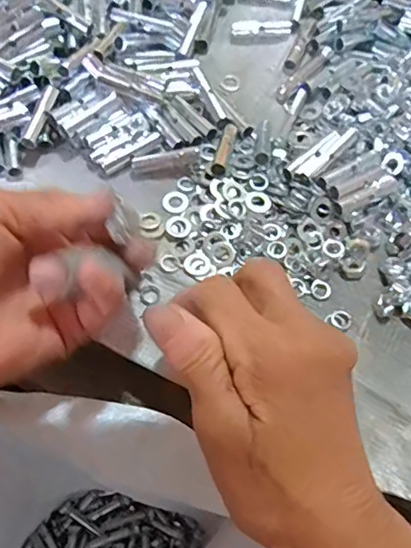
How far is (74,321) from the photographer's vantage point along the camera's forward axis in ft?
0.790

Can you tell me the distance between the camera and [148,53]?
0.381 meters

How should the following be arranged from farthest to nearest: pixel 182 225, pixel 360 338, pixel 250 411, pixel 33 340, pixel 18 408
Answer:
pixel 182 225, pixel 360 338, pixel 18 408, pixel 33 340, pixel 250 411

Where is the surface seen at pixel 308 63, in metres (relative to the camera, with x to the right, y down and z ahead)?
(0.073, -0.149, 0.399)

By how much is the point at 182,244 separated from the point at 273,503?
170 mm

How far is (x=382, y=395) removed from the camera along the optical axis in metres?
0.283

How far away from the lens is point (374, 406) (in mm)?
280

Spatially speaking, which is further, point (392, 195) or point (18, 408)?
point (392, 195)

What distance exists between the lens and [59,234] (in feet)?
0.773

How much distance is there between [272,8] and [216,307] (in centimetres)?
29.8

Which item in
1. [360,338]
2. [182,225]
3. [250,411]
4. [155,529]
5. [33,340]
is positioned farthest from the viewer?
[155,529]

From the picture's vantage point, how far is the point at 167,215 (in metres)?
0.331

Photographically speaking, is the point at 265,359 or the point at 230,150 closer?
the point at 265,359

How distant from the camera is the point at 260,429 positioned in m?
0.188

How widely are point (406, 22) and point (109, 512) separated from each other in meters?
0.515

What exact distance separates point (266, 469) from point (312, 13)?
1.142 feet

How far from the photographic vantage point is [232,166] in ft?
1.112

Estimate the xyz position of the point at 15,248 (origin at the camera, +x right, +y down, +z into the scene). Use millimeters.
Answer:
(-80, -10, 226)

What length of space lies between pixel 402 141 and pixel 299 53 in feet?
0.348

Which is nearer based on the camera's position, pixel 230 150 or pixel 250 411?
pixel 250 411

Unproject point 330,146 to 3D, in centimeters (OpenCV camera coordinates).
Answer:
(7.8, -7.8, 34.1)

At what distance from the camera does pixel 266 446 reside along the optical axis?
0.618ft
